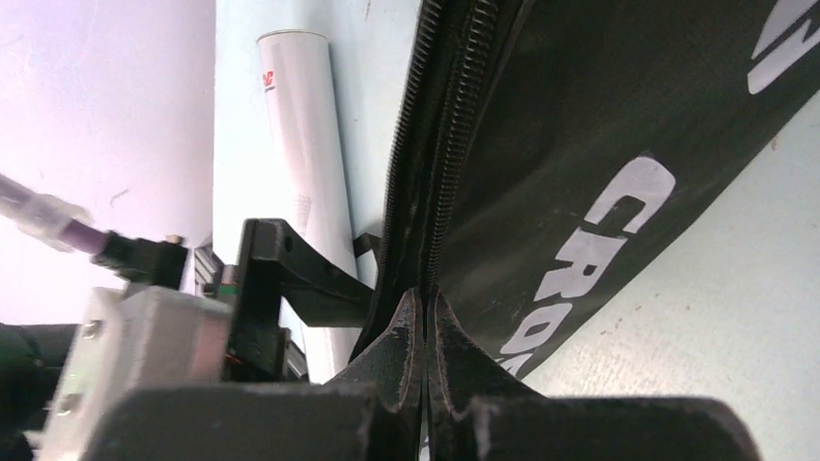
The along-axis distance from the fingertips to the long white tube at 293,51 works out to 0.316 meters.
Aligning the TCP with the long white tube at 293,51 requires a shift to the left.
